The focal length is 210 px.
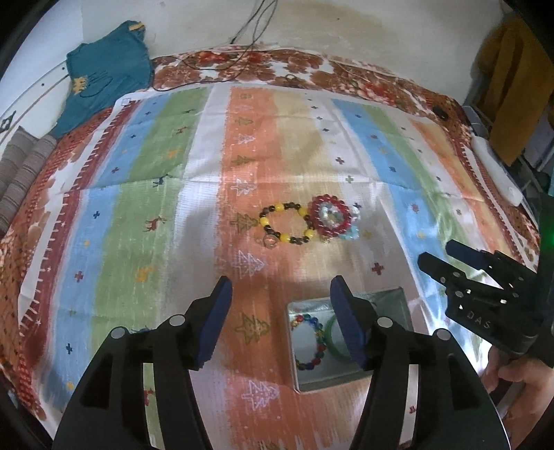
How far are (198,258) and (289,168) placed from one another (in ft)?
0.729

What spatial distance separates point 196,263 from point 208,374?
5.50 inches

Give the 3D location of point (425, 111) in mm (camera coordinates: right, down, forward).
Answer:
(653, -527, 689)

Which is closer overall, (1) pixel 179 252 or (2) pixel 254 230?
(1) pixel 179 252

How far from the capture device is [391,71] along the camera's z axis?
28.98 inches

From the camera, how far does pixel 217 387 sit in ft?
0.582

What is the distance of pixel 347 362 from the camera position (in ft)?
0.707

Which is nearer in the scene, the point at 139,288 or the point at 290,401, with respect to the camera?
the point at 290,401

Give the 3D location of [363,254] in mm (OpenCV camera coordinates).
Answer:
(126, 40, 305)

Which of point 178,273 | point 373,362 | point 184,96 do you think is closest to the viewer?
point 373,362

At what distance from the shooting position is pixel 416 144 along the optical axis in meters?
0.537

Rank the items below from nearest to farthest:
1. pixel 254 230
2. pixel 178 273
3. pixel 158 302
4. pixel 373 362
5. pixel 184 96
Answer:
1. pixel 373 362
2. pixel 158 302
3. pixel 178 273
4. pixel 254 230
5. pixel 184 96

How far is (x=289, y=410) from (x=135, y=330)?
205 millimetres

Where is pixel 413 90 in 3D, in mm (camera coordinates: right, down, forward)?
(656, -683, 734)

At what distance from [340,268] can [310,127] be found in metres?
0.337

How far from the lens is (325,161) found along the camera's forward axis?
0.394 metres

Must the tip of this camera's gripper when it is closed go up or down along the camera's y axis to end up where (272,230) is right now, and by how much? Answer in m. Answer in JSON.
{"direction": "up", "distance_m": 0.032}

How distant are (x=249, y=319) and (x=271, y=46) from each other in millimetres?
979

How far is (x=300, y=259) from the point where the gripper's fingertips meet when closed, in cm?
16.1

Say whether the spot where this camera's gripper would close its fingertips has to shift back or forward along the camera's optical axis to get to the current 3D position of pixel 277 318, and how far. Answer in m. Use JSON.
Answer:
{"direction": "forward", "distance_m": 0.110}

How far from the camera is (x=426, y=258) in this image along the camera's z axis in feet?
0.530

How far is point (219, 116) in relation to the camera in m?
0.432

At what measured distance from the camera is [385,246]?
0.312m

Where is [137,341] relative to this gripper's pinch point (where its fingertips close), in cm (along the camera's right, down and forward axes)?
(-5.7, 1.1, -6.8)

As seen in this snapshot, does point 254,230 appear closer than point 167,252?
No

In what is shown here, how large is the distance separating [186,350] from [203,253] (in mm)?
213

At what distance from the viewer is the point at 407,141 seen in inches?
21.03
